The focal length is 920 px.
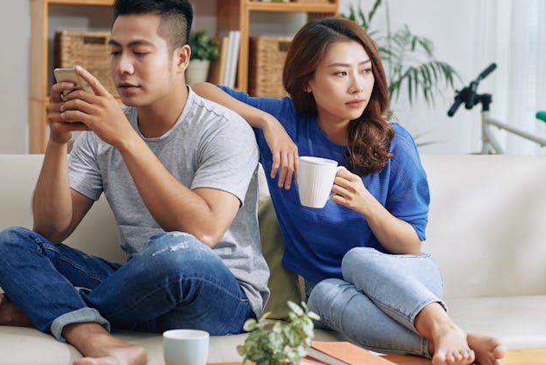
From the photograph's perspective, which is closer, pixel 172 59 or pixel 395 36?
pixel 172 59

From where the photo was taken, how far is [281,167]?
2.10 meters

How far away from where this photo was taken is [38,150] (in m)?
4.08

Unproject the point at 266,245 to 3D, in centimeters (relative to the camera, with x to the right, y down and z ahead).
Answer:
(-2, 16, 230)

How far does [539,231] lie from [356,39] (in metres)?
0.81

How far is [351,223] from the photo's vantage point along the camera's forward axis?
217 centimetres

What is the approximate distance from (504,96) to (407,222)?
2.97 meters

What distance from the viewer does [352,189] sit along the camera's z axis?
2.02 m

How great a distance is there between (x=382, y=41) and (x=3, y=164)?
296cm

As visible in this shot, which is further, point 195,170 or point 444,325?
point 195,170

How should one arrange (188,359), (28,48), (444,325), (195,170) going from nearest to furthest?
(188,359) < (444,325) < (195,170) < (28,48)

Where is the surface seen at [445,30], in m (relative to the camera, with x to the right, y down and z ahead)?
(0.92, -0.81, 4.89)

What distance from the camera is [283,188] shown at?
2.21 metres

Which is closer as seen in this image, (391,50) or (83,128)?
(83,128)

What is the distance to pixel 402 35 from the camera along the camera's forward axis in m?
4.80

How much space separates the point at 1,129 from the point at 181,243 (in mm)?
2674

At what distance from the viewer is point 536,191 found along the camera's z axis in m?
2.60

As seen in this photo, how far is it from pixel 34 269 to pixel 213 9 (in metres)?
2.82

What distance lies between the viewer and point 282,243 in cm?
230

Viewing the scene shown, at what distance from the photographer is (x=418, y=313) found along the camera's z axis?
1.81 metres

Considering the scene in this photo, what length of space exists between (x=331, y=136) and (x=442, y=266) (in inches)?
20.0

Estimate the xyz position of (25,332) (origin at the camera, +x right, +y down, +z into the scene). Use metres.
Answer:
(-0.50, 0.30, 1.89)

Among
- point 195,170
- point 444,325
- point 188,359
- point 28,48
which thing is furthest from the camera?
point 28,48
